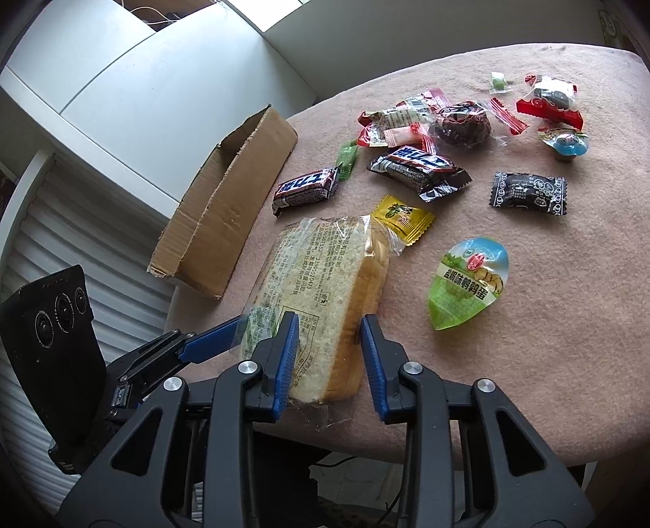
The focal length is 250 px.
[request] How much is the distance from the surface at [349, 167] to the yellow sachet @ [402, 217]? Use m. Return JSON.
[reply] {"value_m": 0.099}
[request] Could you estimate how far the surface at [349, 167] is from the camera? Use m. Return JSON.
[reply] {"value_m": 0.227}
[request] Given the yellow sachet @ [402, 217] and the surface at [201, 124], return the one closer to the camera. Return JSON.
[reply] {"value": "yellow sachet @ [402, 217]"}
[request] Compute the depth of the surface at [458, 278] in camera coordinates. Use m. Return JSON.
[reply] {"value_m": 0.109}
